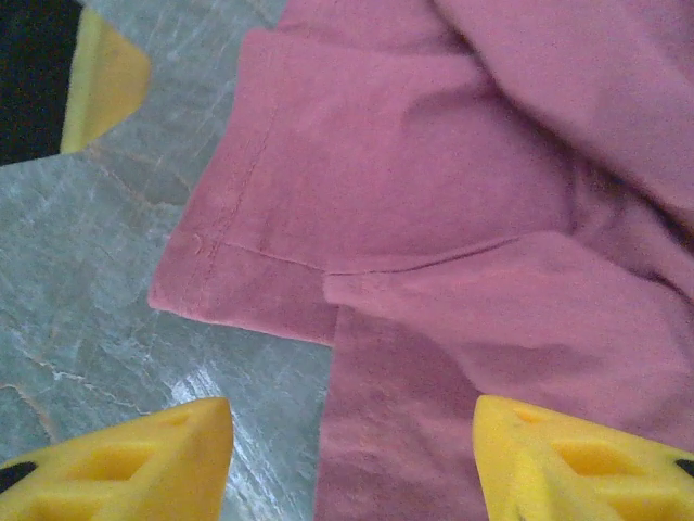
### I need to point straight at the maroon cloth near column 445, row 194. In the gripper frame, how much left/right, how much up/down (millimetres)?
34 right; 25 up

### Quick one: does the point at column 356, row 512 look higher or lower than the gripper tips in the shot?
lower

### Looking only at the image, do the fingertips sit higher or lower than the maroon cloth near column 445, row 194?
lower

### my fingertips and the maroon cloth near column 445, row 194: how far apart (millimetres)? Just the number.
90

